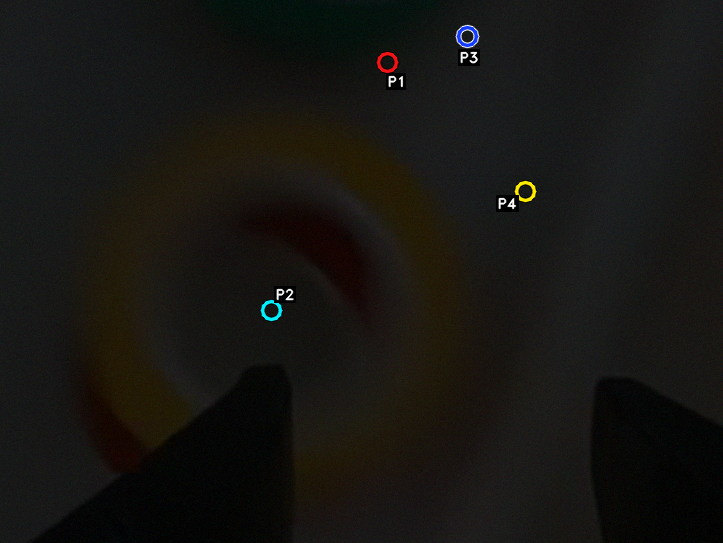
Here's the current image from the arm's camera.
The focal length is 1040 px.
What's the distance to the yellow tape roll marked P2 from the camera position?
It's roughly 23.2 centimetres from the lens.
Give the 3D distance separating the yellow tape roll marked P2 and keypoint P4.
About 6.4 centimetres apart.
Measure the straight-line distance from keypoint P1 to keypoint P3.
About 2.0 centimetres apart.
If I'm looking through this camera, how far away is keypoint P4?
24.0 centimetres.
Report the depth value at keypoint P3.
24.2 centimetres, roughly.
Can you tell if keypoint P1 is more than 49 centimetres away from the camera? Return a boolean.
false
